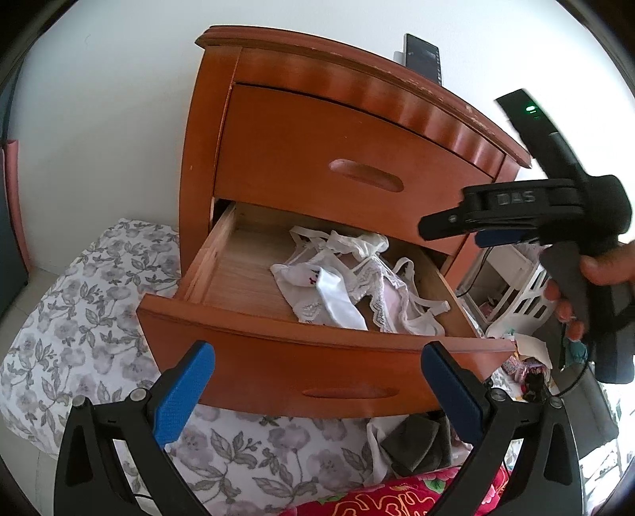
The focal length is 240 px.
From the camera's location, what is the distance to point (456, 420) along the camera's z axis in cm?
6.9

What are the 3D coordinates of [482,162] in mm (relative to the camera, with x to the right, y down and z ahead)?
(237, -159, 263)

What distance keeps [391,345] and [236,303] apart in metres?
0.19

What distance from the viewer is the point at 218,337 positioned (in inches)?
5.86

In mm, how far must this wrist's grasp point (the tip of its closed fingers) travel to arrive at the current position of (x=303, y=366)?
56

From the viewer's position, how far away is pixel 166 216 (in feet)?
2.15

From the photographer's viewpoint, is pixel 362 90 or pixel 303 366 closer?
pixel 303 366

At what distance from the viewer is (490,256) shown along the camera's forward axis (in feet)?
2.46

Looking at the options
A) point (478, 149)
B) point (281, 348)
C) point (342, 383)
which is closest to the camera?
point (281, 348)

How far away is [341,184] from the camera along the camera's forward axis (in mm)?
286

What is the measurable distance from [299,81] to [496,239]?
26.7cm

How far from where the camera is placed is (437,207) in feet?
1.01

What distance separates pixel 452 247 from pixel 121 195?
0.93 metres

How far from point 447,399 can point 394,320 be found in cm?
24.8

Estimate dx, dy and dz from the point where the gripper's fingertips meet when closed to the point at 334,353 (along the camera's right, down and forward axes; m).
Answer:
(0.013, 0.021, 0.034)

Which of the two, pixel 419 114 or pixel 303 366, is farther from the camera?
pixel 419 114

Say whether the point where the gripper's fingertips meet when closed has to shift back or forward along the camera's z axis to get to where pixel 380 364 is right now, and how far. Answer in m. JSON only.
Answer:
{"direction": "forward", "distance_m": 0.050}

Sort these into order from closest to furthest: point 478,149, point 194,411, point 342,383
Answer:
point 342,383
point 478,149
point 194,411

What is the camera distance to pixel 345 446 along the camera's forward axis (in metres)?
0.32

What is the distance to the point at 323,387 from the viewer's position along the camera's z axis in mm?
196

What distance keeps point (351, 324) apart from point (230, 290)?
0.16m

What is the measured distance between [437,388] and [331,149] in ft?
0.86

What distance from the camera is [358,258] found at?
0.34 metres

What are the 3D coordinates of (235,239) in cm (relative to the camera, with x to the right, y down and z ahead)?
(-13.5, -5.6, 39.1)

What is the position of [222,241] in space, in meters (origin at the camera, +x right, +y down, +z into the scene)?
(-0.134, -0.045, 0.328)

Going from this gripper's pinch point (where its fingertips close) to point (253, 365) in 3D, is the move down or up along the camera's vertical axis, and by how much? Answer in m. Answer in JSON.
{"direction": "down", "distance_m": 0.034}
